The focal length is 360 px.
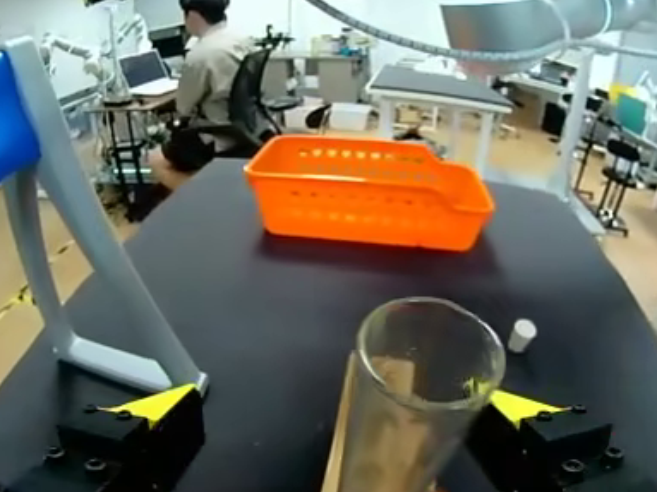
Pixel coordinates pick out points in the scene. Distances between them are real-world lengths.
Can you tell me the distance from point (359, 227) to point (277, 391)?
0.224 m

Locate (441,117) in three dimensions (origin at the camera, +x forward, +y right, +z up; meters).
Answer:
(4.002, 1.341, 1.539)

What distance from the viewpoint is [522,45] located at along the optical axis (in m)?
0.269

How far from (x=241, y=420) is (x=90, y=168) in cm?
349.4

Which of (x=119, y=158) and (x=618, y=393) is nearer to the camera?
(x=618, y=393)

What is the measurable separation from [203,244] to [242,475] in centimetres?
29.5

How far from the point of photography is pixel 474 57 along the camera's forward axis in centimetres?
26.8

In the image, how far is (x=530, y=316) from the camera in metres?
0.336

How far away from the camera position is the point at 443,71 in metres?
2.312

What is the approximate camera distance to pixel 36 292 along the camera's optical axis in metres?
0.220

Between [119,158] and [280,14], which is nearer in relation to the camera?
[119,158]

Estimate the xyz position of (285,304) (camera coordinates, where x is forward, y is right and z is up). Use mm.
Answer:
(353, -42, -57)

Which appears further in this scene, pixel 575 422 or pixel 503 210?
pixel 503 210

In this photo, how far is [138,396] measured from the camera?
0.823 feet

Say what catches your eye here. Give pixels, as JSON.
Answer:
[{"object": "clear test tube", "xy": [409, 429]}]

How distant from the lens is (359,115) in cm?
338.8

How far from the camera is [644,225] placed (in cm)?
217.5

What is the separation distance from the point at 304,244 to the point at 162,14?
609.7 cm
